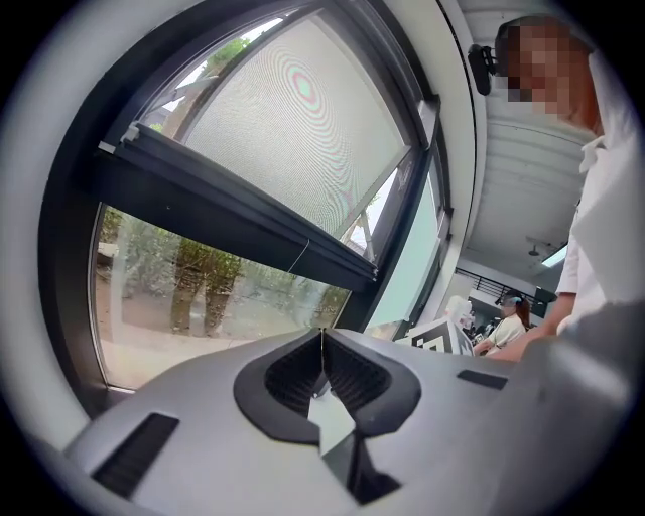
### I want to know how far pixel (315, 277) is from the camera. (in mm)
419 mm

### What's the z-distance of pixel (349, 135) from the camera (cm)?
56 cm

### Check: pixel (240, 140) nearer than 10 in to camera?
no

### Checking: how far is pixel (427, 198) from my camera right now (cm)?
113 cm

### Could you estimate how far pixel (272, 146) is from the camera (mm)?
459 mm

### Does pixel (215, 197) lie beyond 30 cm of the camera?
no

